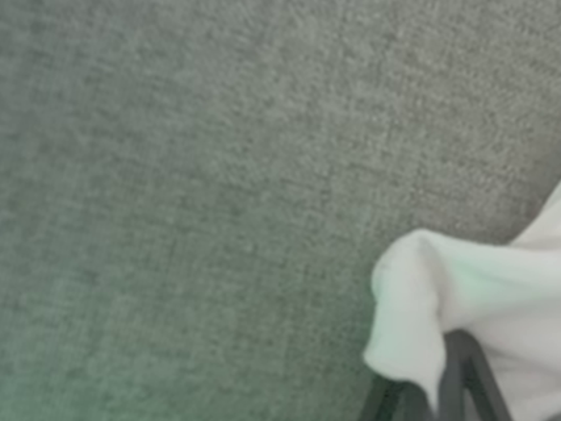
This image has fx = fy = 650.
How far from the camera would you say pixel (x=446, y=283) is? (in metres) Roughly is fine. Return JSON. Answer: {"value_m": 0.09}
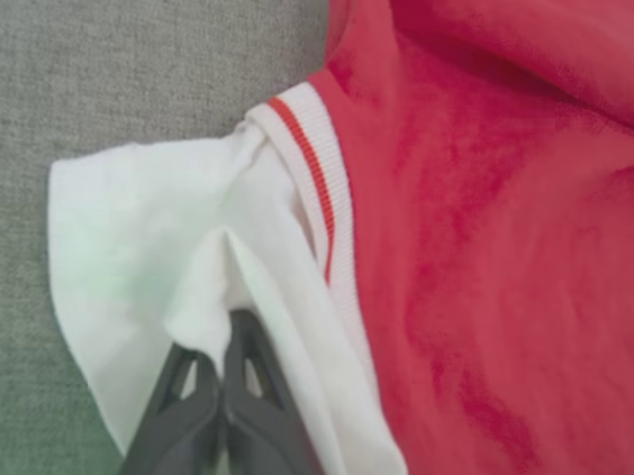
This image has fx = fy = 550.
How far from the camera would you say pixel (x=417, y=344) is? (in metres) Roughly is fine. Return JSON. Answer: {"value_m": 0.14}
